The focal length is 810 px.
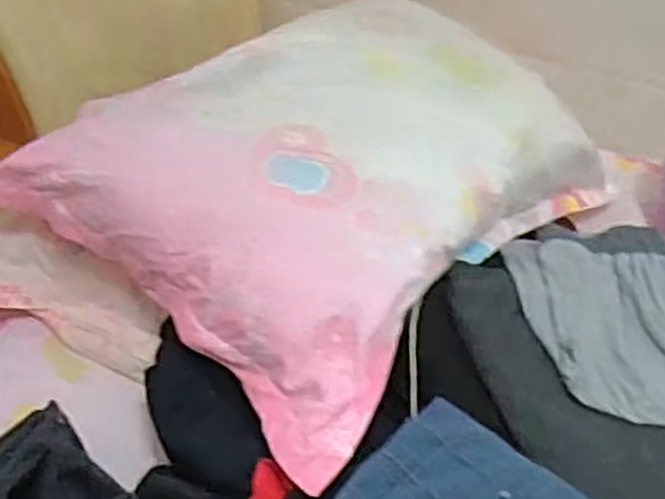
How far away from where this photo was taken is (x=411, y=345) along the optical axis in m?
0.73

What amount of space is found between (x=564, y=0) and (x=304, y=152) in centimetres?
83.6

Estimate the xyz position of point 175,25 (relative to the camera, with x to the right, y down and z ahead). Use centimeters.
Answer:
(-25.3, -36.2, 129.3)

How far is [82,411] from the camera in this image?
34.50 inches

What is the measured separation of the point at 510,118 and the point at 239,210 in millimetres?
337

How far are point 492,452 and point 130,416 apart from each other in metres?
0.40

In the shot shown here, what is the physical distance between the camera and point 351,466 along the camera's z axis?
0.66 meters

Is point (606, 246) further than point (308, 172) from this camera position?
Yes

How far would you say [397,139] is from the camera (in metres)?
0.79

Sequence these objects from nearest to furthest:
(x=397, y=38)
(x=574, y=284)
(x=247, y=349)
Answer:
(x=247, y=349) → (x=574, y=284) → (x=397, y=38)

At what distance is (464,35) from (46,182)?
0.54 m

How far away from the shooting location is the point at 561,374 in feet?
2.34

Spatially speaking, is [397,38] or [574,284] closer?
[574,284]

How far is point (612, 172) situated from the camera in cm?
127.9

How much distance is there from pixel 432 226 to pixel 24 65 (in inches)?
21.52

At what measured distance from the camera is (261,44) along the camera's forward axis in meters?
0.93

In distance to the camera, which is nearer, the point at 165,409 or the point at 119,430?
the point at 165,409

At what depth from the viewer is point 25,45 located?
3.114 feet

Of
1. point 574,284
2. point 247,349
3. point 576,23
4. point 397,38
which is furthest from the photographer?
point 576,23

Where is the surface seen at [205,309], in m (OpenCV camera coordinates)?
(-0.113, 0.053, 0.712)

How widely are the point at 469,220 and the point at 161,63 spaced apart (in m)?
0.67

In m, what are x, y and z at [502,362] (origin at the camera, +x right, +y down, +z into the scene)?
(0.147, 0.098, 0.704)

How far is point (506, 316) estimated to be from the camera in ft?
2.42
